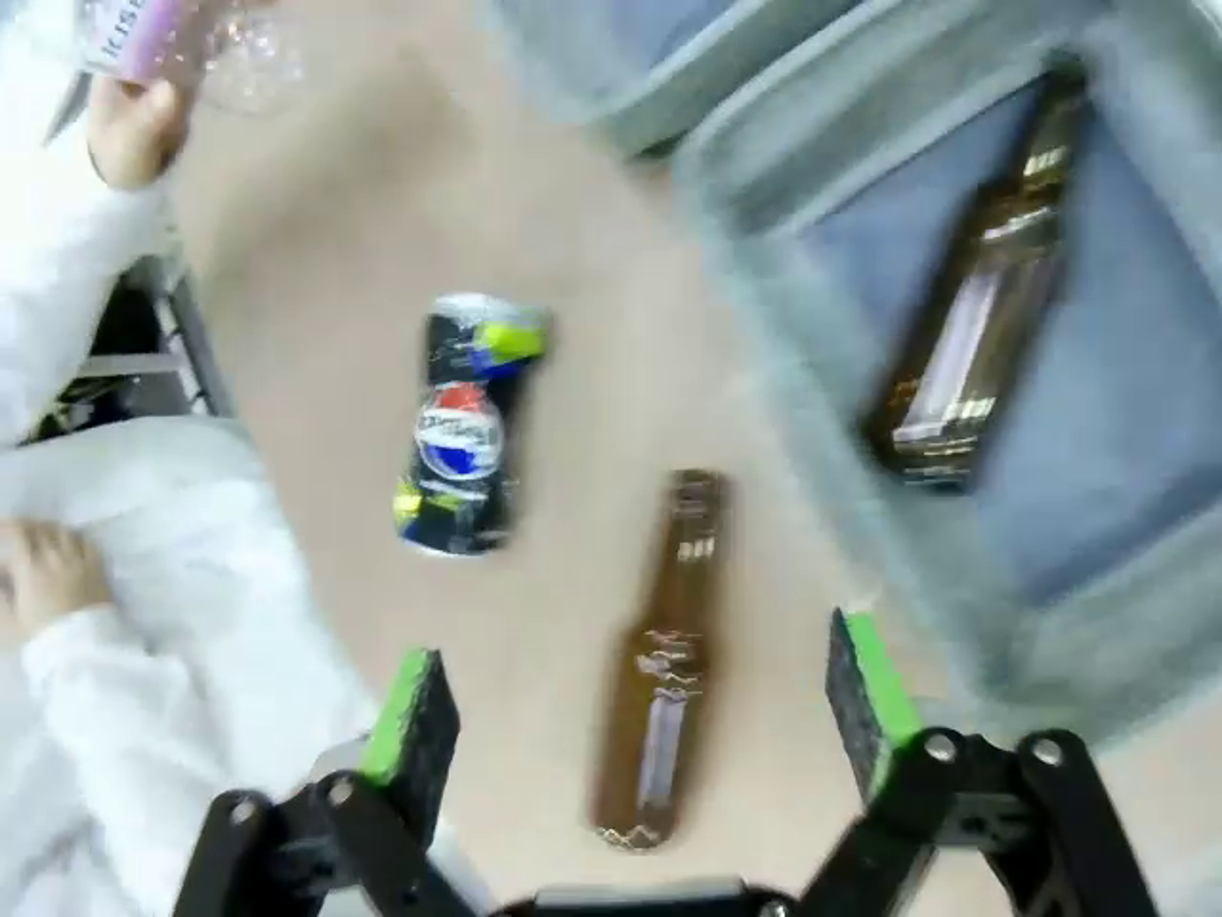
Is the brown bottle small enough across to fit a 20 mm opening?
No
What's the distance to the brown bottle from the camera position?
Its depth is about 307 mm.
